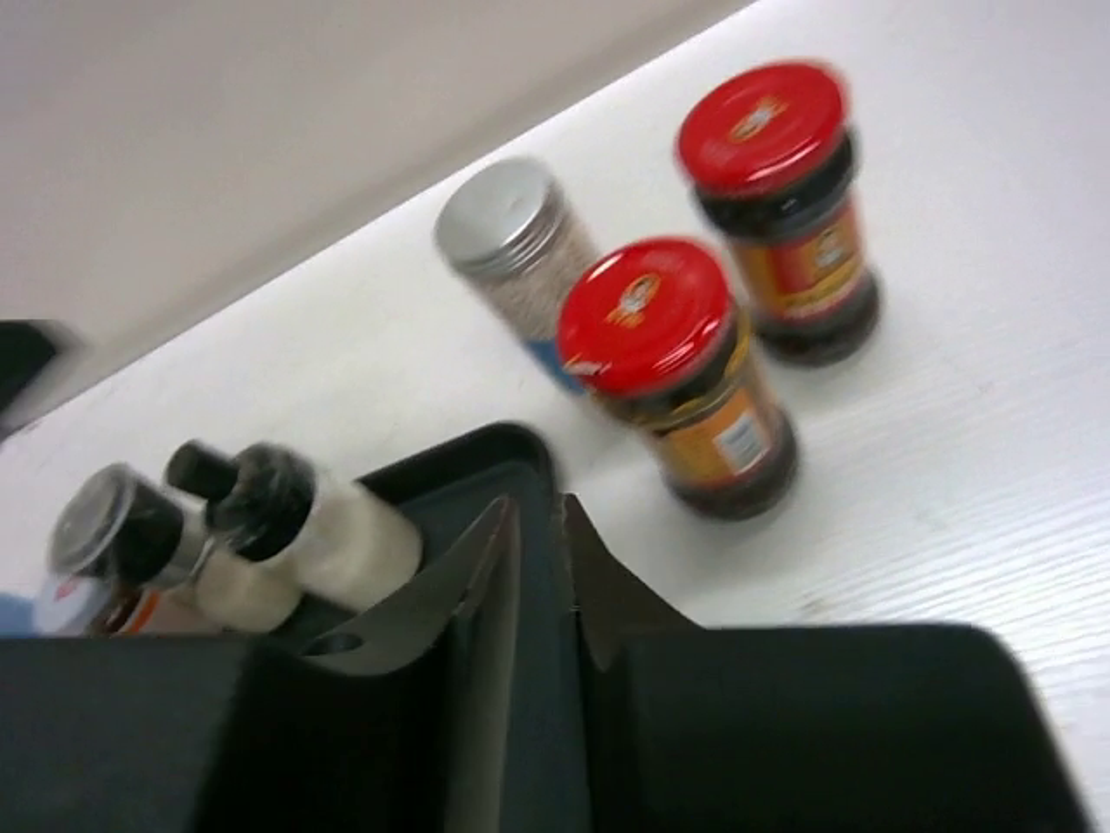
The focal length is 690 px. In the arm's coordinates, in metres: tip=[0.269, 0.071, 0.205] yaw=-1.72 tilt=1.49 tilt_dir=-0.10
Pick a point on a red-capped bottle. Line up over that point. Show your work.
Red-capped bottle: at (652, 325)
Where the gripper would land: (761, 692)
Error right in the picture ≈ 0.015 m (measured parallel to the ground, though from here the point appears left of the landing spot)
Error up in the picture ≈ 0.089 m
Picture right, in the arm's axes = (cos(yaw), sin(yaw)) = (cos(-1.72), sin(-1.72)) = (-0.149, -0.989)
Picture up, in the arm's axes = (-sin(yaw), cos(yaw)) = (0.989, -0.149)
Move = error right × picture right + error up × picture up = 0.015 × (-0.149, -0.989) + 0.089 × (0.989, -0.149) = (0.086, -0.028) m
New position = tip + move = (0.269, 0.071) + (0.086, -0.028) = (0.355, 0.043) m
Length of the move = √(0.086² + (-0.028)²) = 0.090 m
Lined up already (within 0.02 m)? 0.090 ≥ 0.02, so no
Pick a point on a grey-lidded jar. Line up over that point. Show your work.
Grey-lidded jar: at (510, 235)
Where the gripper would land: (761, 692)
Error right in the picture ≈ -0.034 m
Error up in the picture ≈ 0.148 m
Picture right, in the arm's axes = (cos(yaw), sin(yaw)) = (cos(-1.72), sin(-1.72)) = (-0.149, -0.989)
Picture up, in the arm's axes = (-sin(yaw), cos(yaw)) = (0.989, -0.149)
Move = error right × picture right + error up × picture up = -0.034 × (-0.149, -0.989) + 0.148 × (0.989, -0.149) = (0.151, 0.012) m
New position = tip + move = (0.269, 0.071) + (0.151, 0.012) = (0.420, 0.083) m
Length of the move = √(0.151² + 0.012²) = 0.151 m
Lined up already (within 0.02 m)? 0.151 ≥ 0.02, so no
